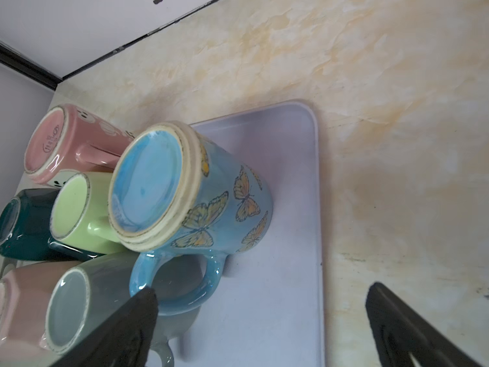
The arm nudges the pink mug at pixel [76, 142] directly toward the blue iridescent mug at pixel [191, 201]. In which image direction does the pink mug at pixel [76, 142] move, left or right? Right.
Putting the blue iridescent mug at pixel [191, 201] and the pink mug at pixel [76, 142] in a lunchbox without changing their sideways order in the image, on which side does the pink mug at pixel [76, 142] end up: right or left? Left.
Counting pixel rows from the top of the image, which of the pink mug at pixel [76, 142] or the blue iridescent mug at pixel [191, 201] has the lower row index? The pink mug.
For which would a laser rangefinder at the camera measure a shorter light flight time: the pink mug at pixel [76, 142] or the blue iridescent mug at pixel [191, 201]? The blue iridescent mug.
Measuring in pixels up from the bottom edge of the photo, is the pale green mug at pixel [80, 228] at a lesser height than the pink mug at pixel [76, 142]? Yes.
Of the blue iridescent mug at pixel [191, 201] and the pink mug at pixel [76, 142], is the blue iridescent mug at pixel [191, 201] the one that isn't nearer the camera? No.
